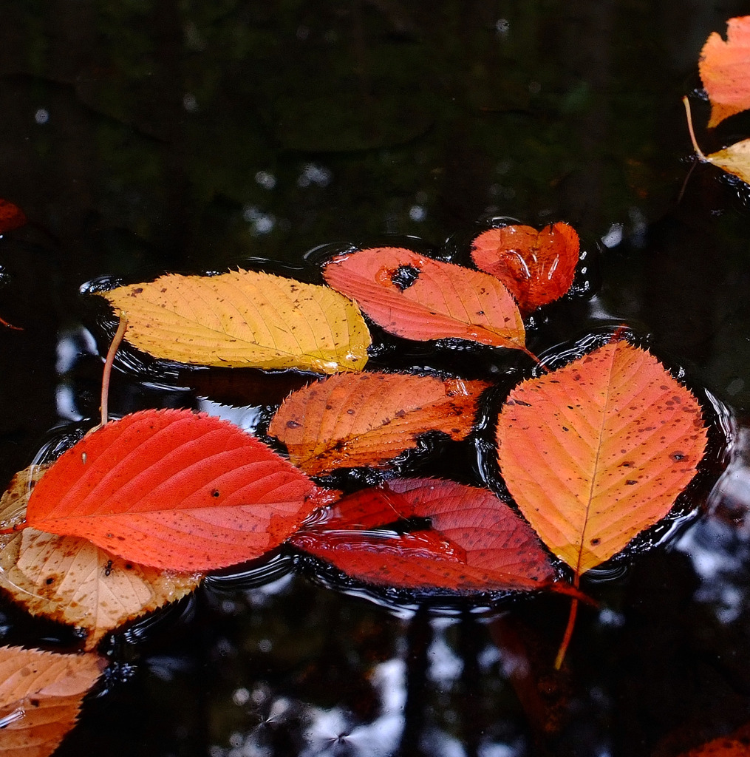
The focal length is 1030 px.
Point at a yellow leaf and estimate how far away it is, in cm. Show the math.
Position in the image: (244, 322)
Edges: (101, 293), (369, 336)
Span in pixels = sqrt((369 - 101)^2 + (336 - 293)^2) = 271 px
Real span: about 8.8 cm
Depth = focal length * real span / span in pixels = 1030 * 8.8 / 271 = 33.4 cm
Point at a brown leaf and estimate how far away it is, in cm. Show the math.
Position in the image: (371, 418)
Edges: (271, 435), (486, 387)
Span in pixels = sqrt((486 - 271)^2 + (435 - 387)^2) = 220 px
Real span: about 6.6 cm
Depth = focal length * real span / span in pixels = 1030 * 6.6 / 220 = 30.9 cm
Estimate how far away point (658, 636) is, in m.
0.27
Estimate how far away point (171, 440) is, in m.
0.29
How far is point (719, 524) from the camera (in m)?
0.29
